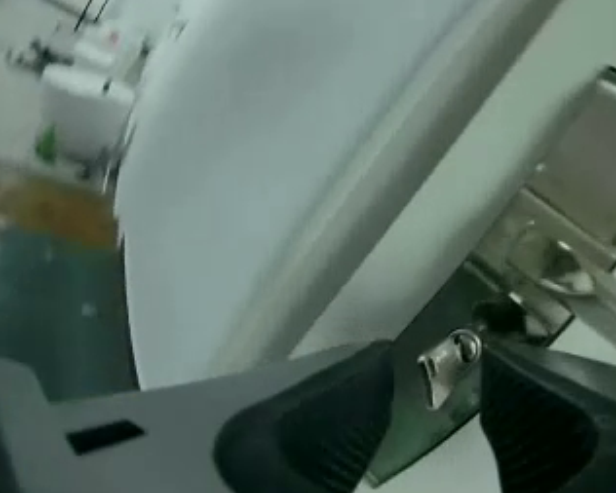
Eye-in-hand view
Comparing how far the surface at column 447, row 57 and the brushed-metal lock plate seen at column 613, row 166 are from the camera, the nearer is the brushed-metal lock plate seen at column 613, row 166.
Comparing how far the surface at column 402, row 176 and the surface at column 539, row 129 are from the camera, the nearer is the surface at column 539, row 129.
Comparing how far the surface at column 482, row 168 and the surface at column 613, row 242 are from the camera, the nearer is the surface at column 613, row 242.
Comparing how far the surface at column 386, row 240 and the surface at column 599, row 80 are from the camera, the nearer is the surface at column 599, row 80.
